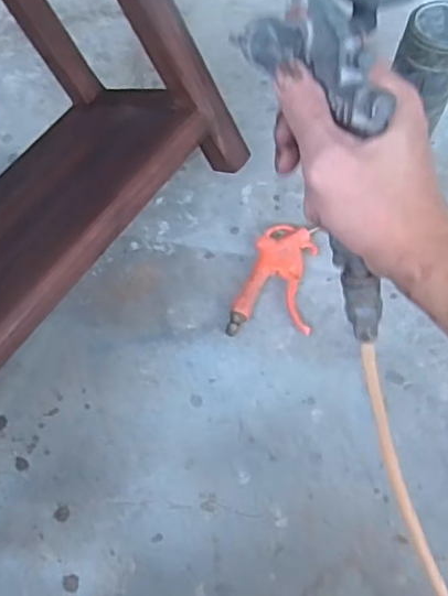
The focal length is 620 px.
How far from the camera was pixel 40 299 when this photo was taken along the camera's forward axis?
515mm

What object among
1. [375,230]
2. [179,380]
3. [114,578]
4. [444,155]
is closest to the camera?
[375,230]

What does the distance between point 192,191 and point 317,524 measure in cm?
41.4

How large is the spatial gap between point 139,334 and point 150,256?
103 millimetres

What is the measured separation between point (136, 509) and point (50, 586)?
10.5 centimetres

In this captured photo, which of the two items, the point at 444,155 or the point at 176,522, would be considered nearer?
the point at 176,522

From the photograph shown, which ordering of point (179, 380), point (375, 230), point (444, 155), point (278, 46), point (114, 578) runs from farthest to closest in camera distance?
point (444, 155), point (179, 380), point (114, 578), point (278, 46), point (375, 230)

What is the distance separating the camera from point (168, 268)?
731mm

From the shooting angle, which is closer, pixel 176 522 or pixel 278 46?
pixel 278 46

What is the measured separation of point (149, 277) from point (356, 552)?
0.36m

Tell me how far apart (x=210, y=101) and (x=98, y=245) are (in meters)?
0.19

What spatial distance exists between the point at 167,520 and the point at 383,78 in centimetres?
45.0

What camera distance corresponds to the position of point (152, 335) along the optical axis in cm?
69.2

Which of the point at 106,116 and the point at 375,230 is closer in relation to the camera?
the point at 375,230

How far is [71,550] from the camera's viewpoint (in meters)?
0.59

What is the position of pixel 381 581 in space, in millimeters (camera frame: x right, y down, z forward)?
(143, 261, 587)

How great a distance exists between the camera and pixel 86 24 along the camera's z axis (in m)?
0.91

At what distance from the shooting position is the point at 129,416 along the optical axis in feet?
2.13

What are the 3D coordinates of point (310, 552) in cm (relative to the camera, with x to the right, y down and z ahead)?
(8.0, 24.0, 59.4)

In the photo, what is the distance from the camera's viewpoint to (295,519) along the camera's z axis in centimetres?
60.8

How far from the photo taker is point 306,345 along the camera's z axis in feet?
2.28

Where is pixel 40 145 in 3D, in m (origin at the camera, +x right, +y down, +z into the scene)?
(-0.210, -0.173, 0.692)

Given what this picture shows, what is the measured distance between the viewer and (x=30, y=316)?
510 mm
